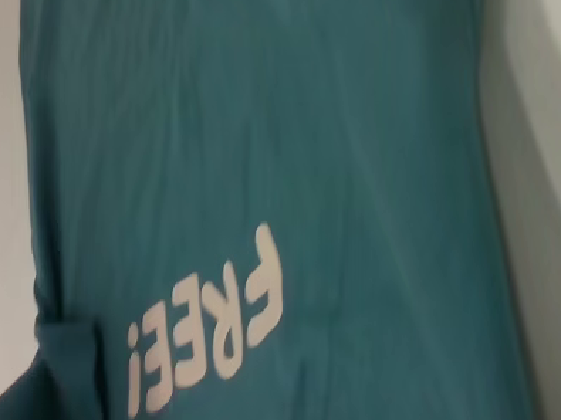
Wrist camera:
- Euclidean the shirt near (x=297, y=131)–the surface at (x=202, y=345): 0.128 meters
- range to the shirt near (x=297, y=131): 0.366 meters
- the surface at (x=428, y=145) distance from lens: 0.292 meters
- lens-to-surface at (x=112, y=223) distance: 0.553 meters
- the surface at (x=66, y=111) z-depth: 0.666 meters
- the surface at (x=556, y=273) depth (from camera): 0.243 meters
